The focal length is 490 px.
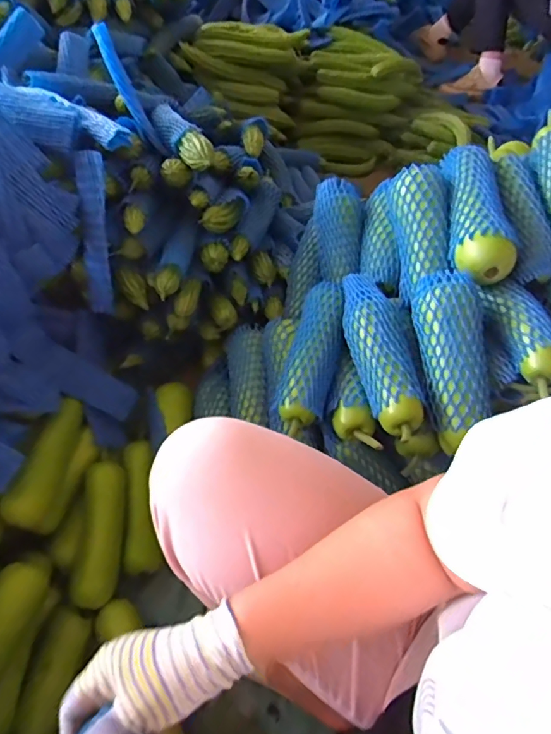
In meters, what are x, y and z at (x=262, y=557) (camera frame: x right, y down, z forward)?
(-0.011, 0.164, 0.419)

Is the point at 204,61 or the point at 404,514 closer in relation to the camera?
the point at 404,514

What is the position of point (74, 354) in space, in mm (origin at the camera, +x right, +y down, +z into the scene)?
(-323, -21, 782)

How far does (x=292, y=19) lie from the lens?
5.075 ft

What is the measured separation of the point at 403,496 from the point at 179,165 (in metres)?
0.641

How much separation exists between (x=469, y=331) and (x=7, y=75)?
871 millimetres

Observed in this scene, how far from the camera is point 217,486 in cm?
43.2

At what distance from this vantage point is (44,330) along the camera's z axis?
745mm

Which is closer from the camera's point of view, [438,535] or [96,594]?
[438,535]

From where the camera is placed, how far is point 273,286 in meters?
0.887

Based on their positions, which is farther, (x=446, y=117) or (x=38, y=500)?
(x=446, y=117)

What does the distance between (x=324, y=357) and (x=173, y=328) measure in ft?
0.955

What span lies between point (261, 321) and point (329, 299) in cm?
20.5

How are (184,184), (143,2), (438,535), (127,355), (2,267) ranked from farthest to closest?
1. (143,2)
2. (127,355)
3. (184,184)
4. (2,267)
5. (438,535)

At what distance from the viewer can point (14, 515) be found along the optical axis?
644 millimetres

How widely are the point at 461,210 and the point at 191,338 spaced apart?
0.501 metres

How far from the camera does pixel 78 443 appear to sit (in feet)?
2.438

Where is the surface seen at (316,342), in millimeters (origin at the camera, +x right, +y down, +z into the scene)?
(57, -34, 684)

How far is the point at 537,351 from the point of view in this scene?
1.979ft

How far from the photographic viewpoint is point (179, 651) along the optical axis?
0.338 metres

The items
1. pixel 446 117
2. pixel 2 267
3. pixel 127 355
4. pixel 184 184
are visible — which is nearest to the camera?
pixel 2 267

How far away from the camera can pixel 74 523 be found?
28.44 inches

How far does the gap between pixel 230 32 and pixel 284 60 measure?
0.164 m
